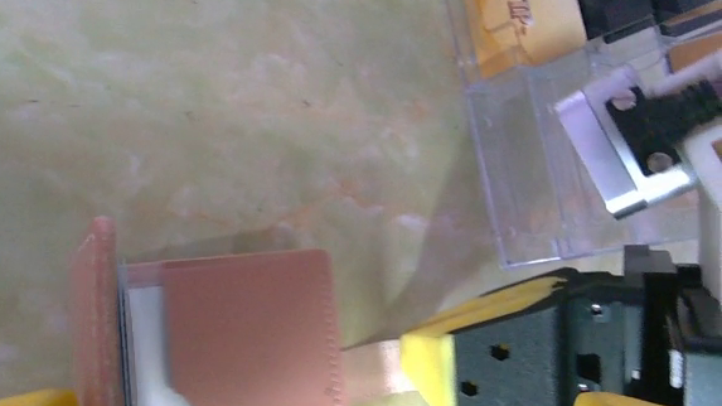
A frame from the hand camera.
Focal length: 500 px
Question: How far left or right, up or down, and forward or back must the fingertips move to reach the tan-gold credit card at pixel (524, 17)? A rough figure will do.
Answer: Roughly 4 inches right, 2 inches up and 8 inches forward.

